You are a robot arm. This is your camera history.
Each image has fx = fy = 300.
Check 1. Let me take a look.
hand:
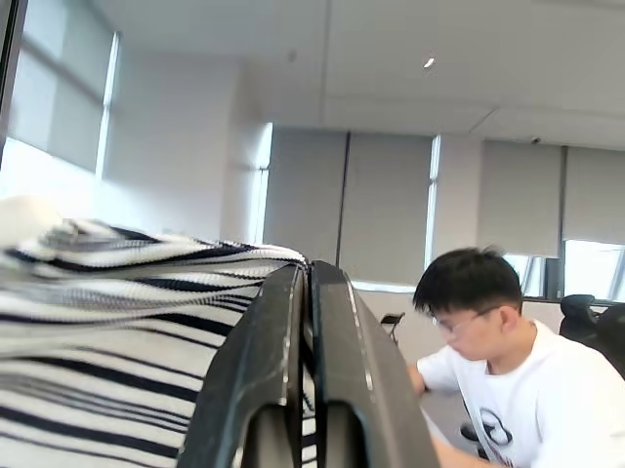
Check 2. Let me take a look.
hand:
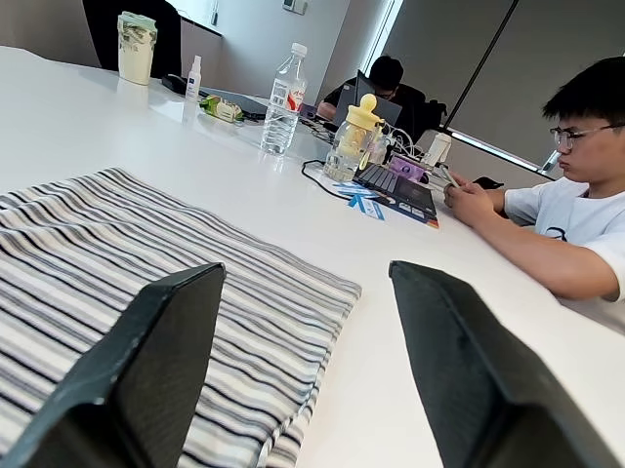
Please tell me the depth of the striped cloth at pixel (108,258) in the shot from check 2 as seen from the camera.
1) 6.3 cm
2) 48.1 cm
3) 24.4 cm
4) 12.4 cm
3)
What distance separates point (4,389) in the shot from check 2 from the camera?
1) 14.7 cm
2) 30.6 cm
1)
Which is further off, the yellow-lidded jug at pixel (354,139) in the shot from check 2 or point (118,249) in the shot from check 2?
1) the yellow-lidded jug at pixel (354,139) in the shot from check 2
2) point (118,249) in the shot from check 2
1)
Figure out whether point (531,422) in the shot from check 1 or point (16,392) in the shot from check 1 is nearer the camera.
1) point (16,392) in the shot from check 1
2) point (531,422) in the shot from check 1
1)
